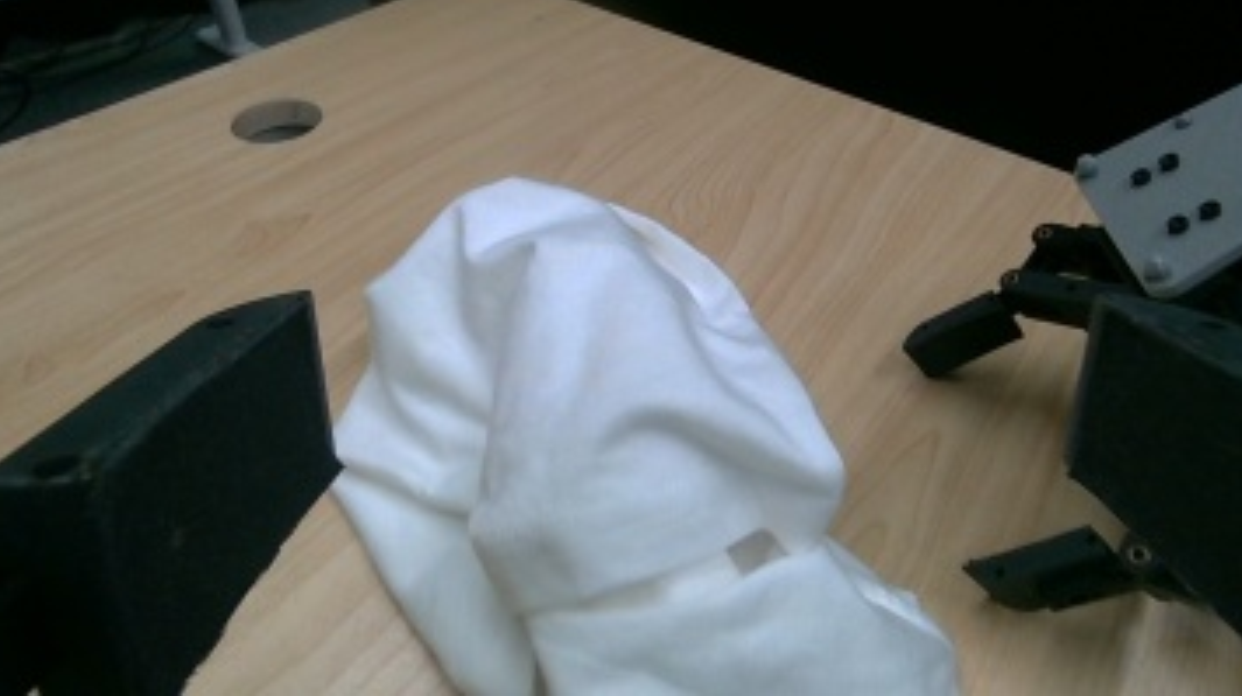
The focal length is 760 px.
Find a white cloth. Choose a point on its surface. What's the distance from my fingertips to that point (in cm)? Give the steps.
Where the fingertips would meet: pixel (684, 327), depth ≈ 11.4 cm
White cloth: pixel (586, 487), depth ≈ 19.1 cm
Forward = object depth - fingertip depth = 19.1 - 11.4 = 7.7 cm
Right of the fingertips ≈ -1.8 cm
Down from the fingertips ≈ 4.5 cm
Straight-line distance = √(forward² + right² + down²) = √(7.7² + (-1.8)² + 4.5²) = 9.1 cm
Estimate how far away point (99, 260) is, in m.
0.338
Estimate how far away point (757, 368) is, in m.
0.223
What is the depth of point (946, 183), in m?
0.418
